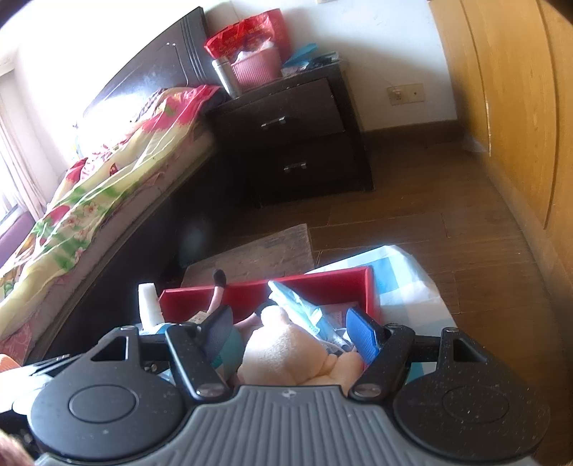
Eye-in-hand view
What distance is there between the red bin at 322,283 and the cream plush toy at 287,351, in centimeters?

9.9 centimeters or so.

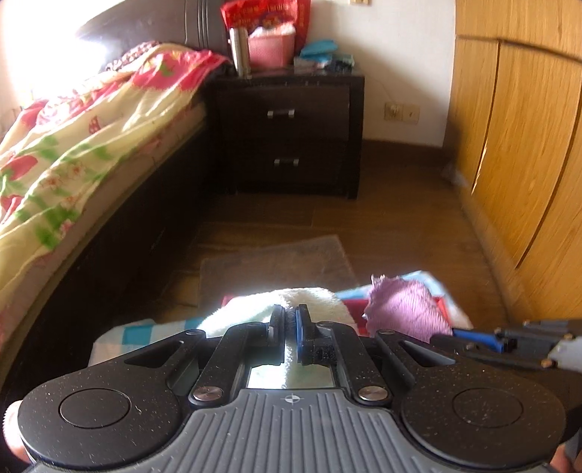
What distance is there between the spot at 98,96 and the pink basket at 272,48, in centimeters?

73.2 centimeters or so.

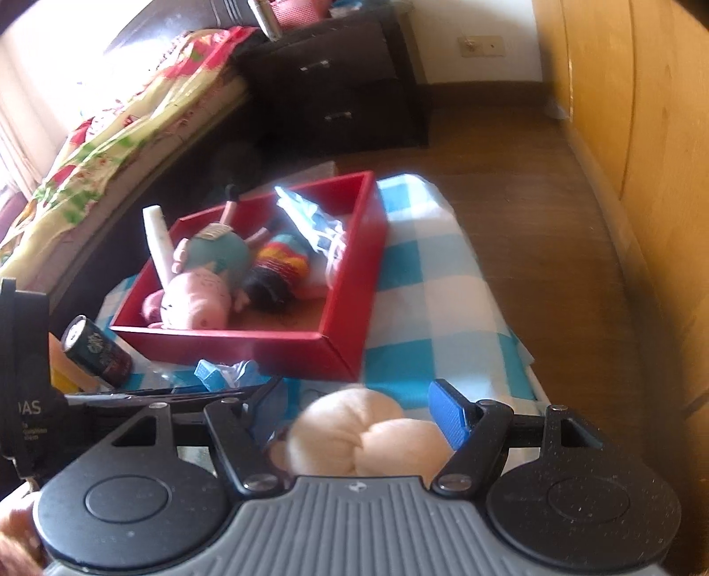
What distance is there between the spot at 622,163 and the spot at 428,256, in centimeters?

47.2 centimeters or so.

